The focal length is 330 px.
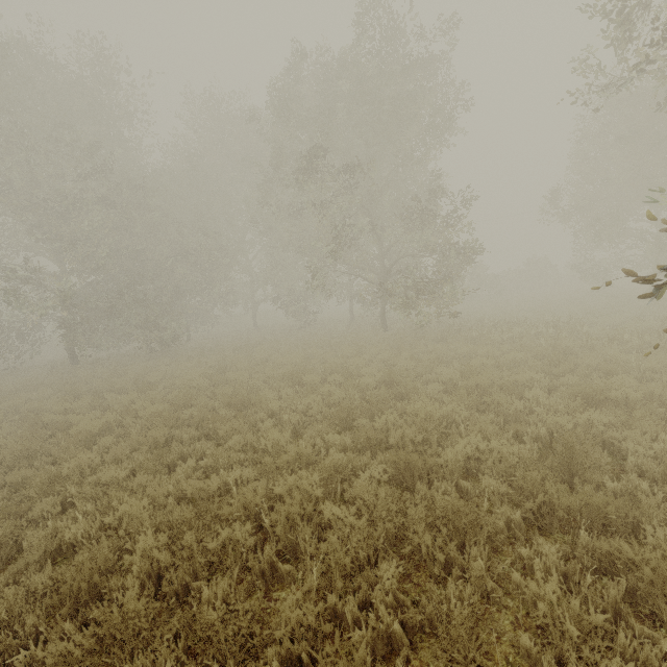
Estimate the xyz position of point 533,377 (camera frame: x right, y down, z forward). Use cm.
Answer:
(494, 110, 826)

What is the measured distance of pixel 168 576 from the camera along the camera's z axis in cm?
354

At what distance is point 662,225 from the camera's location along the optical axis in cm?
1894

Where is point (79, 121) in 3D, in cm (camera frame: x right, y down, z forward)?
(-1370, -1145, 1800)

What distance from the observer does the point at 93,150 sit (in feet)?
49.9

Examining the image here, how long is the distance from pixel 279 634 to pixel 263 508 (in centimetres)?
188

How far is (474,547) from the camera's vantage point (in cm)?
337

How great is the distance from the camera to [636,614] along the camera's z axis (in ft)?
9.68

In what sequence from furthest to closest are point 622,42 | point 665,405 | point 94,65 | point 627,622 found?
point 94,65 > point 622,42 > point 665,405 > point 627,622

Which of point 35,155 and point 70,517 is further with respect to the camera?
point 35,155

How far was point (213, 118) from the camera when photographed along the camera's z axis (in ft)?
77.6

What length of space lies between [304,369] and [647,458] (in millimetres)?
8558

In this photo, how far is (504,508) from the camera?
13.1 ft

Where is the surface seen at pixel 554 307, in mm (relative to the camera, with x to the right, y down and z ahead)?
(13001, -1499, 19578)

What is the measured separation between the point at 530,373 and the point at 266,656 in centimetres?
773

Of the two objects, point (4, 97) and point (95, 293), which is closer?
point (4, 97)

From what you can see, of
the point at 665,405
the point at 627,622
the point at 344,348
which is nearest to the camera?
the point at 627,622

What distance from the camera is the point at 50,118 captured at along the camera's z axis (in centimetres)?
1841

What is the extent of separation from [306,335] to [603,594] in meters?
17.9

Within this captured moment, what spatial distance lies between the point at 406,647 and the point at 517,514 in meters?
1.92

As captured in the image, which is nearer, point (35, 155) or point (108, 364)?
point (35, 155)

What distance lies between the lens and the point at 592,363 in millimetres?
8578

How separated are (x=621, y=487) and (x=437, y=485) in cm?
227
